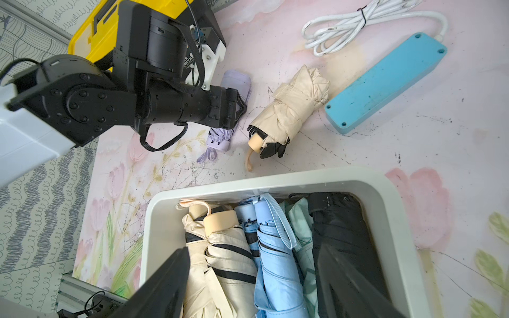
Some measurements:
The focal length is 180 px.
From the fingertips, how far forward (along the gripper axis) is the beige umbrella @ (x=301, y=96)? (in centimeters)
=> 23.2
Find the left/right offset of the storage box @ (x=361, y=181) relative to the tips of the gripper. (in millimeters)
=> right: 91
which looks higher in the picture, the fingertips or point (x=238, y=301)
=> the fingertips
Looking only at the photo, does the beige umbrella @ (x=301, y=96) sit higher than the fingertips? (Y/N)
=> Y
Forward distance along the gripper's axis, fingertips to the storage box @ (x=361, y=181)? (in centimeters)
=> 6.3
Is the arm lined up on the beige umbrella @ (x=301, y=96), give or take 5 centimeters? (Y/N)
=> N
